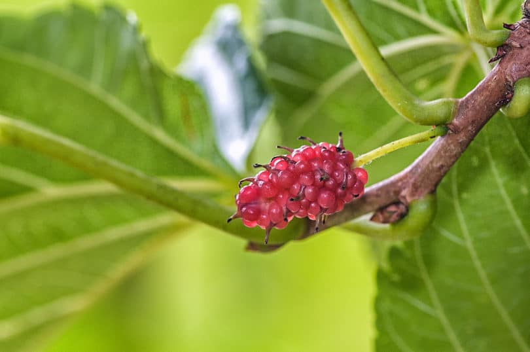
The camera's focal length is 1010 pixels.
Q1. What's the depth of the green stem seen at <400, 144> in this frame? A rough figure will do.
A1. 16 centimetres

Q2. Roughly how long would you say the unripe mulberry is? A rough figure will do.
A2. 2 centimetres

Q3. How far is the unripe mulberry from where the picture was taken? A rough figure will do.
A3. 16 centimetres

